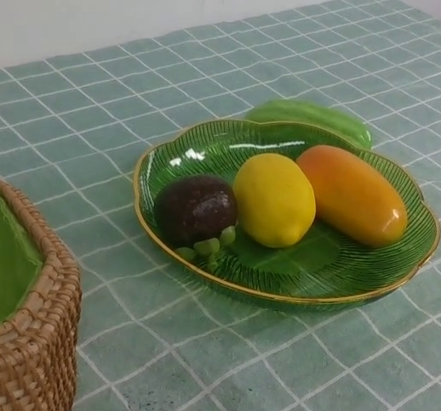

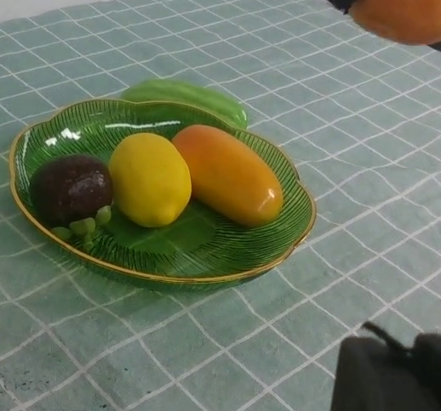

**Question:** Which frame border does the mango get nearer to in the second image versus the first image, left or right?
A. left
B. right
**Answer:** A.

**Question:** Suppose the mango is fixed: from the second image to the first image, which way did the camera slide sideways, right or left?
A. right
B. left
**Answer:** B.

